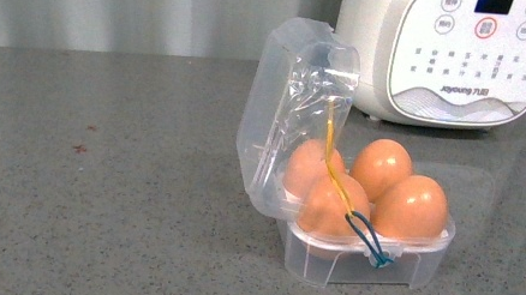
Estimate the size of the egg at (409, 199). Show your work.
Physical span ≈ 3.6 cm
Edges: (409, 176), (409, 238)
Apparent span = 238 − 176 = 62 px
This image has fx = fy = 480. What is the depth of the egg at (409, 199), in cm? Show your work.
Distance from the camera = focal length × physical span ÷ apparent span = 480 × 3.6 ÷ 62 = 27.9 cm
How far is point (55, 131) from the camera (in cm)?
46.1
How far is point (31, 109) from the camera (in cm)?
50.9
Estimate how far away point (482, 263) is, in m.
0.31
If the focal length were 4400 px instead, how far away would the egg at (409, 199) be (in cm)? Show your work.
Distance from the camera = focal length × physical span ÷ apparent span = 4400 × 3.6 ÷ 62 = 255.5 cm
